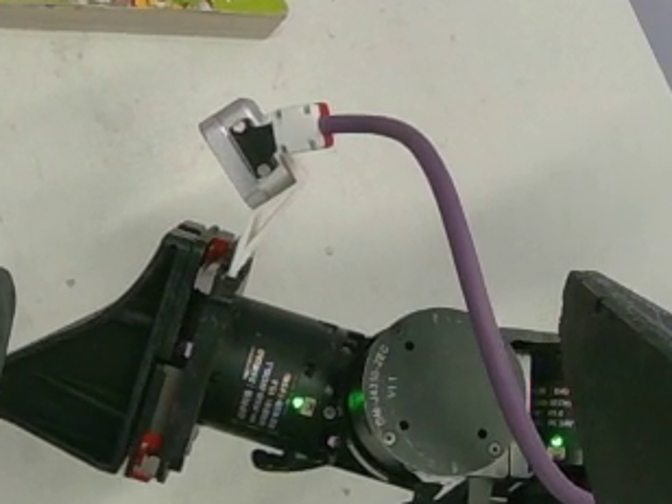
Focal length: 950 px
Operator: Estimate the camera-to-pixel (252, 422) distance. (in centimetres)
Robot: 38.4
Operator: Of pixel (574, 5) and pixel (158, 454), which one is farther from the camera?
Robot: pixel (574, 5)
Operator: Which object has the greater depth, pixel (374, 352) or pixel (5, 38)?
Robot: pixel (5, 38)
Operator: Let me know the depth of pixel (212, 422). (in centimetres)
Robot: 38.9
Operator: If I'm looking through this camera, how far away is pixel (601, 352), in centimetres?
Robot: 12.9
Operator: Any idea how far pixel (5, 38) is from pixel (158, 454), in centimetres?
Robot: 28.4
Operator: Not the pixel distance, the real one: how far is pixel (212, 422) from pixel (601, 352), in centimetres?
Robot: 27.8
